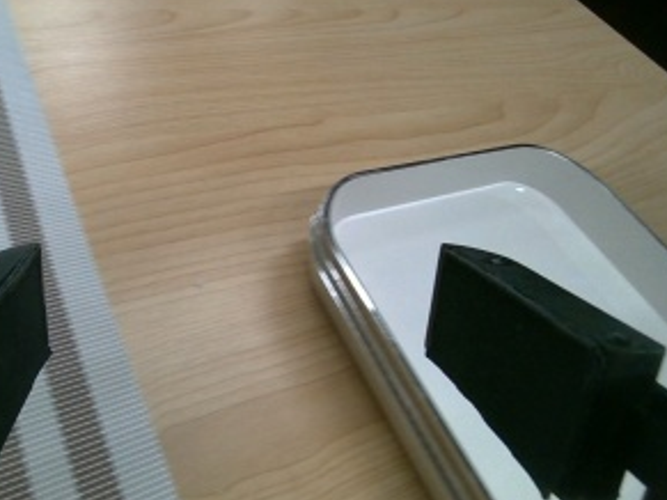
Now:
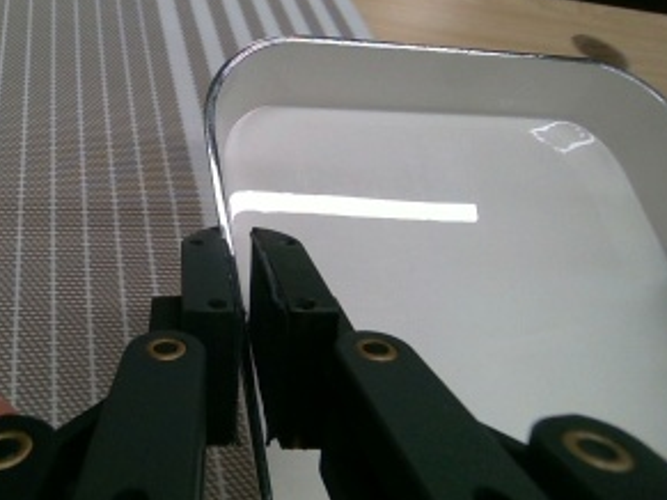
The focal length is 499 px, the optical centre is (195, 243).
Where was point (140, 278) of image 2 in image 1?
out of view
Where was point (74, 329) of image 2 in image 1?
out of view
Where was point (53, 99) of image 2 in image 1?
out of view
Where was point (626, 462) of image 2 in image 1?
on the gripper
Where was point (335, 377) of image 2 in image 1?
on the gripper
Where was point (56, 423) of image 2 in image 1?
out of view
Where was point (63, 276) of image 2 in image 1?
out of view
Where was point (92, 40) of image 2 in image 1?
out of view
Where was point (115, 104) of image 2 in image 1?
out of view
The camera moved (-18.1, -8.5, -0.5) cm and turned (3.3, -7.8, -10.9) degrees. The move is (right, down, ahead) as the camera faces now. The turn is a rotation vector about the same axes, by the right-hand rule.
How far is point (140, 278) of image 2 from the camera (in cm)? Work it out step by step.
In image 1: out of view, so can't triangulate
Depth by eye ≈ 19.5 cm
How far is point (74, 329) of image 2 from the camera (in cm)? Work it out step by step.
In image 1: out of view, so can't triangulate
Depth by eye ≈ 17.8 cm
